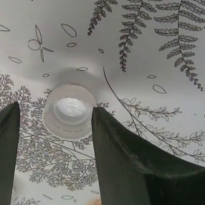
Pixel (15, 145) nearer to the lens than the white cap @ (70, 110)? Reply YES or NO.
YES

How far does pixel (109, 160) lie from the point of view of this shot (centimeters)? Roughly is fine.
Somewhere near 10 centimeters.

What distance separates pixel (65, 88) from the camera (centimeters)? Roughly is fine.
About 16 centimeters.

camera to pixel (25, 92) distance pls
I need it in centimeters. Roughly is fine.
Roughly 16 centimeters from the viewpoint.

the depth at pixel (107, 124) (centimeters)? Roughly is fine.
Estimated at 11 centimeters.

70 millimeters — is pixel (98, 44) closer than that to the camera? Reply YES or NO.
NO

